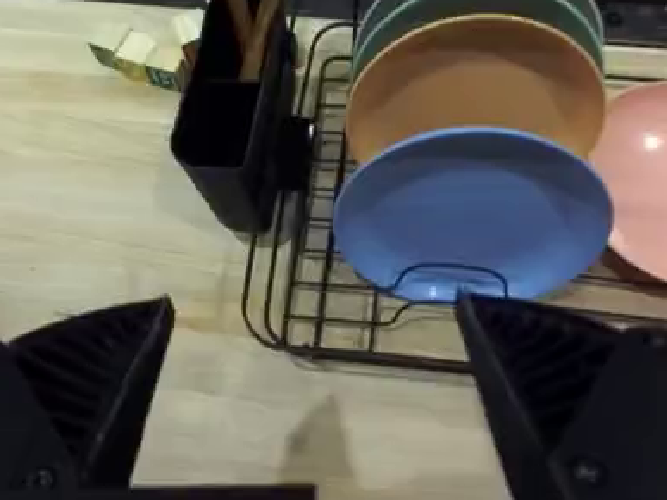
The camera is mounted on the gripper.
Query: need distance the rack @ (316, 337) to point (550, 225)
Tell me briefly.
Result: About 18.6 cm, straight-line.
Query: I want to know how far point (516, 230) is from point (467, 106). Tell me briefly.
Result: About 9.6 cm.
Query: What's the depth of the rack @ (316, 337) in this frame? Tell me briefly.
Result: I'd estimate 47.9 cm.
Query: What's the depth of point (42, 130) in this frame? Tell me briefly.
Result: It's 55.8 cm away.
Query: I need to know: is point (467, 106) over 97 cm from the camera? Write 1 for yes and 0 for no.
Result: 0
Query: Distance of point (516, 230) from the lens? Tell me briefly.
Result: Its depth is about 43.4 cm.
Query: I want to know how far point (57, 175) is from the camera. Tell me briefly.
Result: 54.0 cm or so.
Query: how much farther is point (18, 306) compared to point (550, 225)
Tell me briefly.
Result: Point (18, 306) is farther by 6.8 cm.
